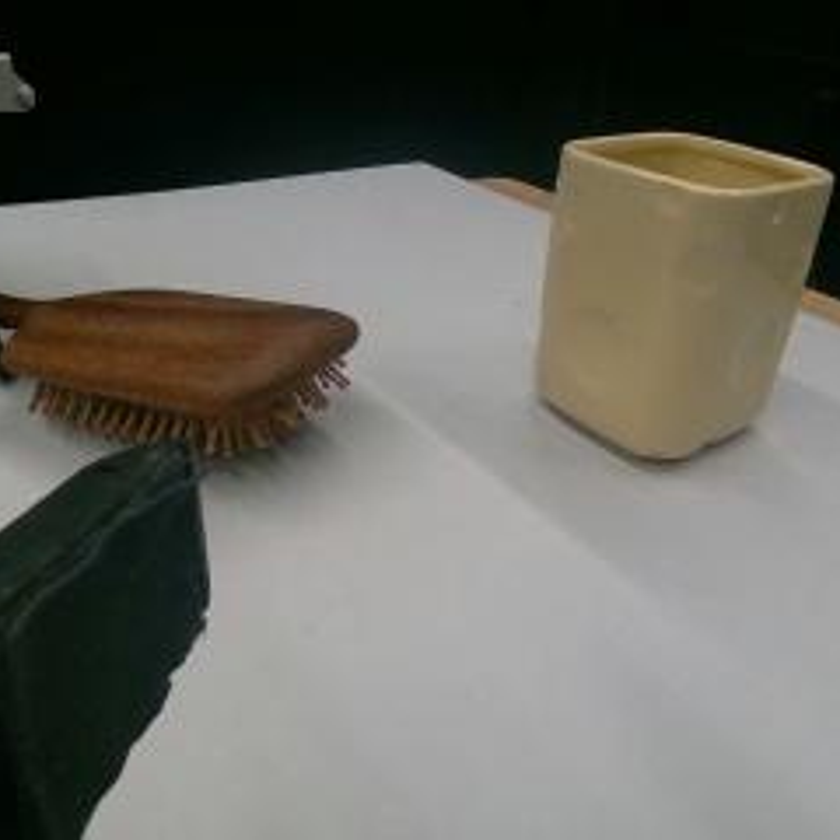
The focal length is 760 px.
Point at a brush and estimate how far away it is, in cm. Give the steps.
Position in the image: (176, 358)
Endpoints: (5, 349), (328, 389)
Apparent size = sqrt((328 - 5)^2 + (389 - 349)^2) = 325 px
True size ≈ 11.9 cm
Depth = focal length * true size / apparent size = 760 * 11.9 / 325 = 27.8 cm
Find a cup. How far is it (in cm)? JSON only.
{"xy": [680, 292], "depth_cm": 25.9}
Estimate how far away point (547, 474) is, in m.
0.295
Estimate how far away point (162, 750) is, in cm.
18.3
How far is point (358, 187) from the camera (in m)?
0.621
